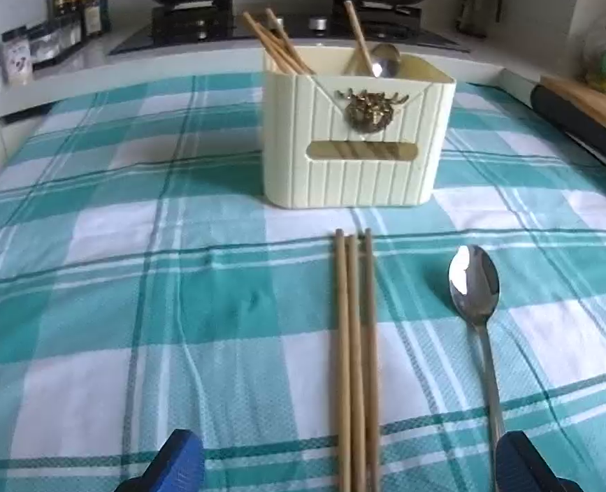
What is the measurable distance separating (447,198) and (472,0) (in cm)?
105.0

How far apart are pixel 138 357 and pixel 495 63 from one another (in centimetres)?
87.4

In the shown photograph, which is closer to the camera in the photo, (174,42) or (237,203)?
(237,203)

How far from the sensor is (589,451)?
0.200m

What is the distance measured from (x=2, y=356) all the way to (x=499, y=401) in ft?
1.117

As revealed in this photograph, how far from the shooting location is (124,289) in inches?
11.99

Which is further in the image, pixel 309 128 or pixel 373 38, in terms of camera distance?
pixel 373 38

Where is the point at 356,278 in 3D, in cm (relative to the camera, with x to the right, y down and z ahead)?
(3.9, 2.4, 31.5)

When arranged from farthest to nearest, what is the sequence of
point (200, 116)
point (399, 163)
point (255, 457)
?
point (200, 116), point (399, 163), point (255, 457)

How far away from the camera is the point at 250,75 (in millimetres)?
722

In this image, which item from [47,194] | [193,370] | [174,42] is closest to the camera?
[193,370]

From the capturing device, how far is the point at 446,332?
280 millimetres

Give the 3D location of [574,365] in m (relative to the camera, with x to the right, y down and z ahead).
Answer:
(0.194, 0.079, 0.256)

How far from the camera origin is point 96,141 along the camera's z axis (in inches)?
20.94

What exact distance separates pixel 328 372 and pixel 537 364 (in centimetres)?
14.5

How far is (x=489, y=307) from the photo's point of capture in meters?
0.288

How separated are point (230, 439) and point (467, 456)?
0.430 feet

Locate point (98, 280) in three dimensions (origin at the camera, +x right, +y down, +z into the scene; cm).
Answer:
(-16.0, 2.1, 31.2)

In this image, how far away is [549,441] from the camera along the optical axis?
0.208m

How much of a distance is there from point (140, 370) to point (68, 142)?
17.26 inches

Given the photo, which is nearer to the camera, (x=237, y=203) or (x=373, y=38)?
(x=237, y=203)

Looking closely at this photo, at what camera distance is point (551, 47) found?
890 millimetres

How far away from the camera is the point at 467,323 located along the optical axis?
0.942 ft
